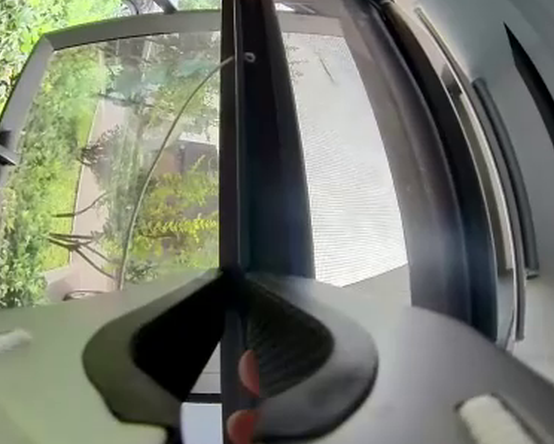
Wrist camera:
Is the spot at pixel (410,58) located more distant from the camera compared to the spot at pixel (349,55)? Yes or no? No
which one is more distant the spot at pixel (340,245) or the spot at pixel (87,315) The spot at pixel (340,245)
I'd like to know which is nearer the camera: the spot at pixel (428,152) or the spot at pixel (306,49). The spot at pixel (428,152)
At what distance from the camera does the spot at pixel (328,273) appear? 35.5 cm
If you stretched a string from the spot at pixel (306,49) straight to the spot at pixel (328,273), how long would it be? 44.0 cm
